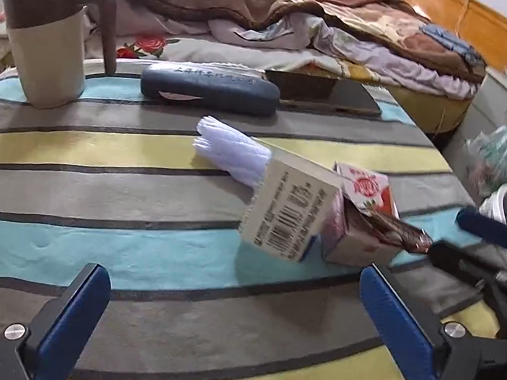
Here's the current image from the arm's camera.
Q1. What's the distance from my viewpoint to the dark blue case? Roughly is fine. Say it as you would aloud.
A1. Thirty centimetres

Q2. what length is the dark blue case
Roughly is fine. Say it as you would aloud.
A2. Fourteen centimetres

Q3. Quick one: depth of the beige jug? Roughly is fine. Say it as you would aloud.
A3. Twenty centimetres

